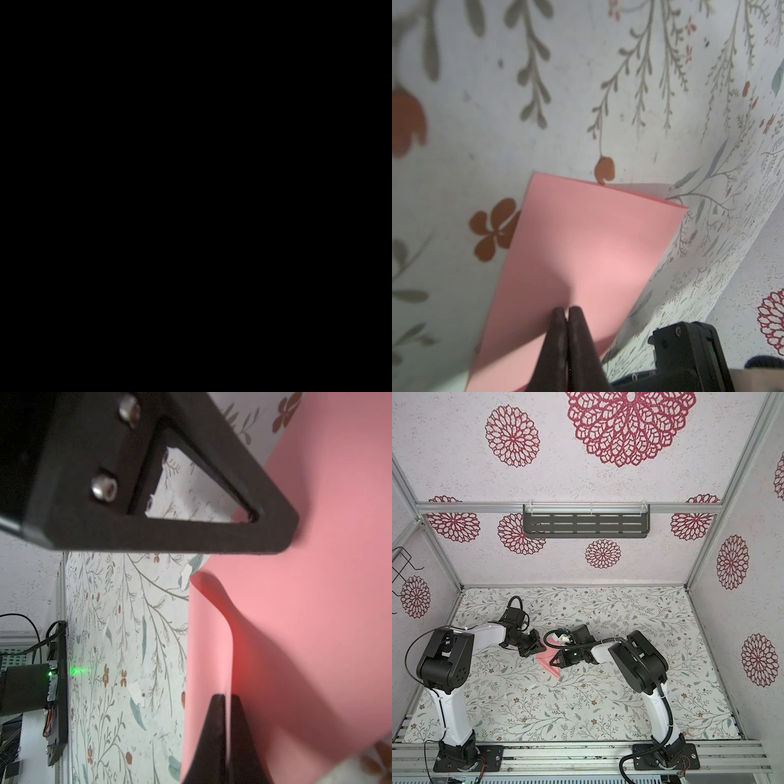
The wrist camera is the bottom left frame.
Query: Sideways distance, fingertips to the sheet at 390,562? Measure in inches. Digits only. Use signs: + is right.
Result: 2
